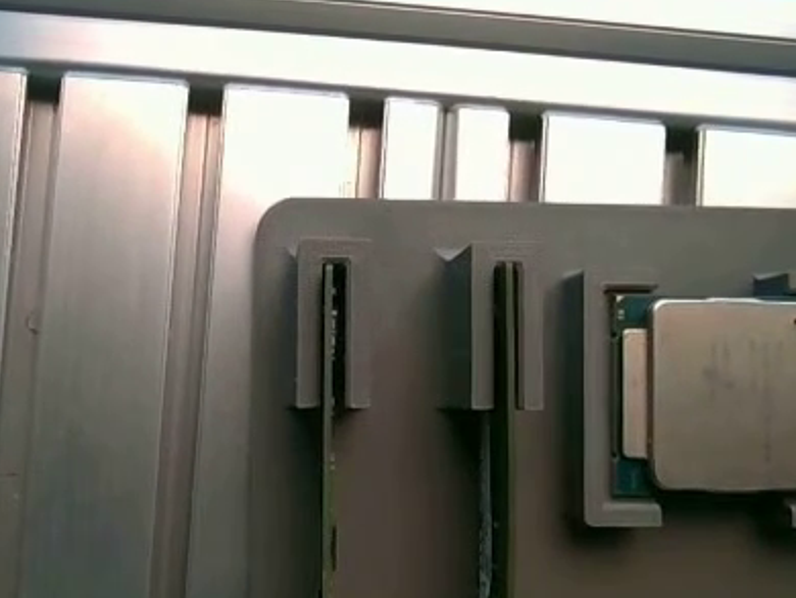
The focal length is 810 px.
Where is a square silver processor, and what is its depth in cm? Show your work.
Position in the image: (731, 362)
Edge pixels: (734, 301), (734, 492)
Apparent size = 492 - 301 = 191 px
True size: about 4.2 cm
Depth = focal length * true size / apparent size = 810 * 4.2 / 191 = 17.8 cm
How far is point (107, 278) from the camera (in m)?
0.196
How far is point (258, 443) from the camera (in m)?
0.191
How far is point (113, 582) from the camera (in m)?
0.192
